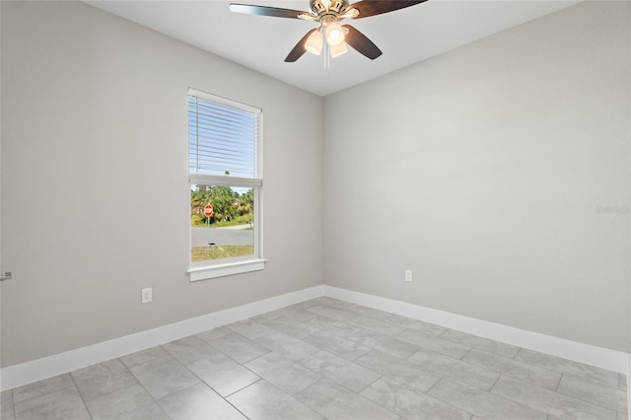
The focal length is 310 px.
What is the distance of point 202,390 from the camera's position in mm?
2023

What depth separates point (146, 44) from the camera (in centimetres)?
268

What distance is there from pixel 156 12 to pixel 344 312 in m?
3.37

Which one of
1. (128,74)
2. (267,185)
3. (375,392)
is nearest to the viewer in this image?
(375,392)

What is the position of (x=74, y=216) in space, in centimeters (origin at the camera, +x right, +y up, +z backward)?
(-178, -5, -231)

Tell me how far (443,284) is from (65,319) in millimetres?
3235

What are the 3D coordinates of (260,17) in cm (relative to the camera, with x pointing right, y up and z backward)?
(-45, 157, -255)

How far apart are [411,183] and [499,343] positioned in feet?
5.57

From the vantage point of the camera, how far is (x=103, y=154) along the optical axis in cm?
245

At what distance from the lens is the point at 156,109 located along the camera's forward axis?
2.74 meters

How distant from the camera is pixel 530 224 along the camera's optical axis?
262 cm

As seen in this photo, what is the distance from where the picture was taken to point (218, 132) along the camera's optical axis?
3.26m

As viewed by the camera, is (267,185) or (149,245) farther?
(267,185)

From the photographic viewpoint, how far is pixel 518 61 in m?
2.69

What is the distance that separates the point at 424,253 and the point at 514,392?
4.91 ft

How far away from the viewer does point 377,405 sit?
1.87 metres

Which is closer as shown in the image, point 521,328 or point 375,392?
point 375,392

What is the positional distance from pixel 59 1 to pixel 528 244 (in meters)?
4.07

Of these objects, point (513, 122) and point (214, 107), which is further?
point (214, 107)

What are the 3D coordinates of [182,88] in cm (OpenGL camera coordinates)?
(-124, 113, -291)

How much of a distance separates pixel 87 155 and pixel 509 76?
353cm

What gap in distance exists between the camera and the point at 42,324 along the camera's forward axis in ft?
7.15

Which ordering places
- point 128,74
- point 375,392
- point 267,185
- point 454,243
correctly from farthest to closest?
point 267,185 > point 454,243 > point 128,74 > point 375,392
